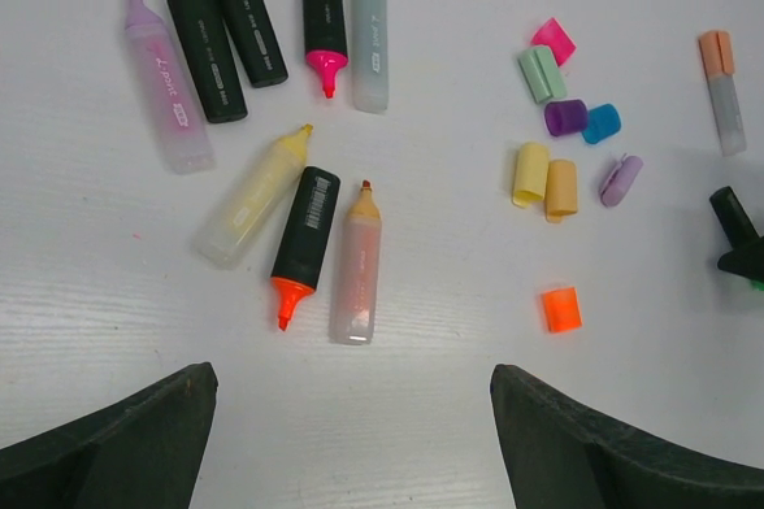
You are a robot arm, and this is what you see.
[request] the depth at the yellow cap at (x=532, y=161)? [meters] Digits only.
[reply] 0.365
[request] The yellow cap at (x=532, y=161) sideways from the fingers: how far? [meters]
[reply] 0.122 right
